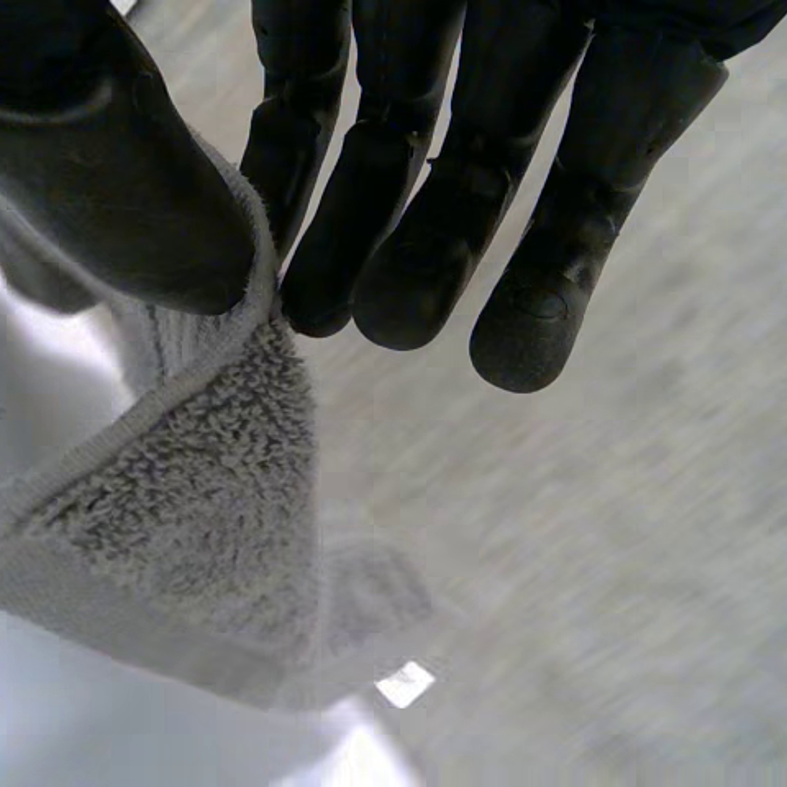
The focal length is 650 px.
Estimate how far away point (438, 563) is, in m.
0.590
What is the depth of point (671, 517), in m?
0.518
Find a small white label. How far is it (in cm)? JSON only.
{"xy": [410, 681], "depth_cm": 58.7}
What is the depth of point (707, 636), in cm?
49.7
